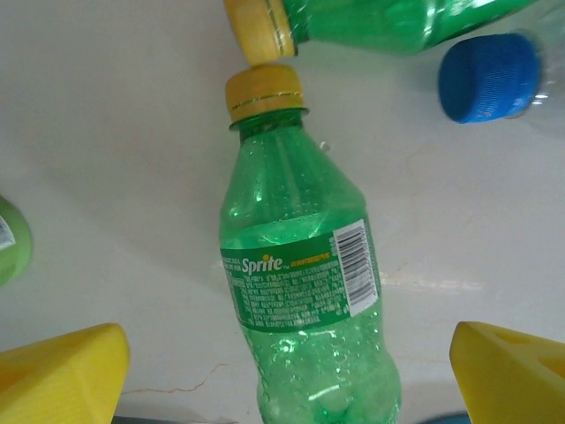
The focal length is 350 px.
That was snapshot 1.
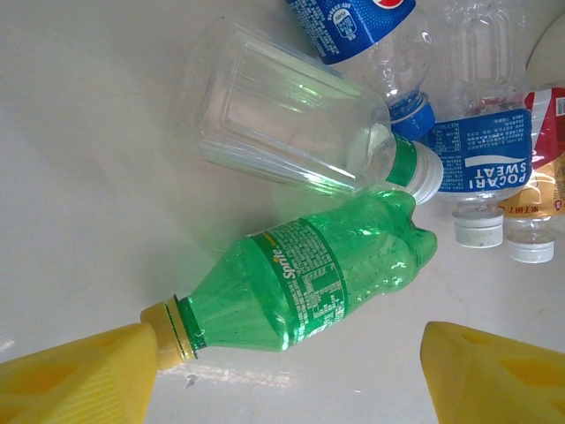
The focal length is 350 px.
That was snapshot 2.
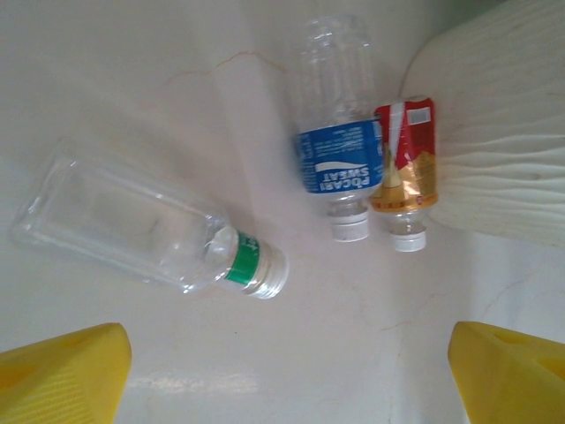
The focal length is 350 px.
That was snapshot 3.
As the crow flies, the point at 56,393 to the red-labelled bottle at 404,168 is 0.266 m.
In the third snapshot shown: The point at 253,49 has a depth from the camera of 0.263 m.
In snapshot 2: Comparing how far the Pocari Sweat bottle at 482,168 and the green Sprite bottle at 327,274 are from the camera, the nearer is the green Sprite bottle.
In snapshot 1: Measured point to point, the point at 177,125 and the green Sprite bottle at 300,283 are 0.094 m apart.
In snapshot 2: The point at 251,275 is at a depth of 0.156 m.
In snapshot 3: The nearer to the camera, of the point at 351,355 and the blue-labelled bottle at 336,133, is the blue-labelled bottle at 336,133.
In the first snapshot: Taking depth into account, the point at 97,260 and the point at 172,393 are 0.086 m apart.
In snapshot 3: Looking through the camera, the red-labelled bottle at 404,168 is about 0.280 m away.
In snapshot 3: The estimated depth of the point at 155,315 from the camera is 0.240 m.
